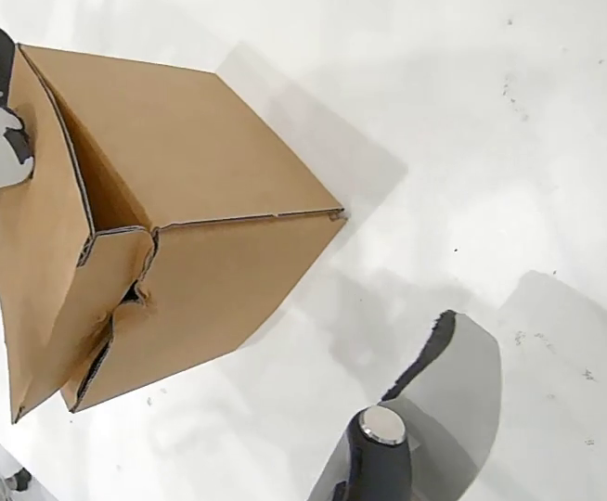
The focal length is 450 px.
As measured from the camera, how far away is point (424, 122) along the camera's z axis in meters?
0.138

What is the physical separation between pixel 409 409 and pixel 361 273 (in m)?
0.073

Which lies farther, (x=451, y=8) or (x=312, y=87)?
(x=312, y=87)

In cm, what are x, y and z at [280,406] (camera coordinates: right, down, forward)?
(-1.0, 6.5, 18.2)

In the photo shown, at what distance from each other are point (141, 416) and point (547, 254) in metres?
0.219

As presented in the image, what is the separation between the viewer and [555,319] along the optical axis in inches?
4.99

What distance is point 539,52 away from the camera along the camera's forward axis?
0.399ft

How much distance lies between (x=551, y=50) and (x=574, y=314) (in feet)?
0.206

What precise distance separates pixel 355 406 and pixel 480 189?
8.2 centimetres

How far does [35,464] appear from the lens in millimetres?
372

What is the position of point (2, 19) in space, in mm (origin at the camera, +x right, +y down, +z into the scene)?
(-200, -159, 271)

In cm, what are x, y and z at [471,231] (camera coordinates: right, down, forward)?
(4.4, -0.5, 13.5)

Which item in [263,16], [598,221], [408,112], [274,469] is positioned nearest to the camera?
[598,221]

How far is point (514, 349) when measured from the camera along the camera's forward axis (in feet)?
0.435

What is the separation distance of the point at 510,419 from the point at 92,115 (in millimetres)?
141

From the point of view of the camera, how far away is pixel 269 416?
0.187m

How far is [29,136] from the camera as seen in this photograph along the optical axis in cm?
11.5

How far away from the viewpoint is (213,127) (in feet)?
0.463

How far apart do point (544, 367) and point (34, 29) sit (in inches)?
11.91

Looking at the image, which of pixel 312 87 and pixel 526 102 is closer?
pixel 526 102

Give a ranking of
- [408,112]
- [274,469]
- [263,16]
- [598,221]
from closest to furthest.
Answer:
[598,221] < [408,112] < [263,16] < [274,469]

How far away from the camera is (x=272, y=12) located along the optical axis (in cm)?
15.9

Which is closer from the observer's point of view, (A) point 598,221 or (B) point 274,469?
(A) point 598,221
